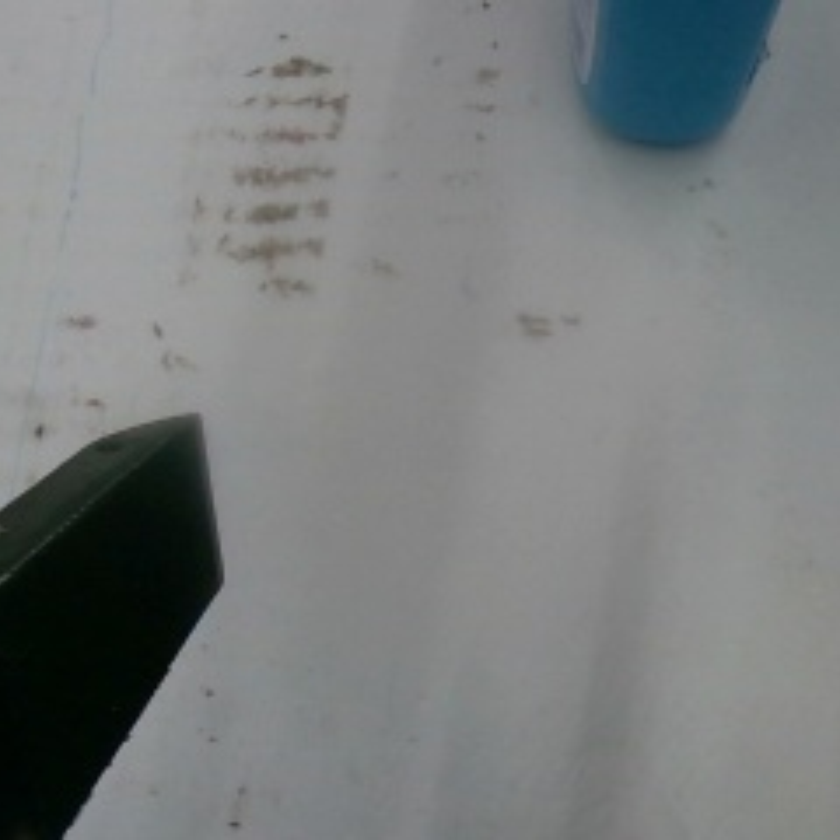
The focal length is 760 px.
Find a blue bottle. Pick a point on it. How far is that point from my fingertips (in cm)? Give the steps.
Where the fingertips would meet: at (555, 470), depth ≈ 11.4 cm
Blue bottle: at (666, 54), depth ≈ 17.3 cm
Forward = object depth − fingertip depth = 17.3 − 11.4 = 5.9 cm
Right of the fingertips ≈ 3.1 cm
Down from the fingertips ≈ -9.1 cm
Straight-line distance = √(forward² + right² + down²) = √(5.9² + 3.1² + (-9.1)²) = 11.3 cm
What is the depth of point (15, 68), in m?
0.23
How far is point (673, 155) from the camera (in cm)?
20.8
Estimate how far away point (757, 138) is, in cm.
20.7
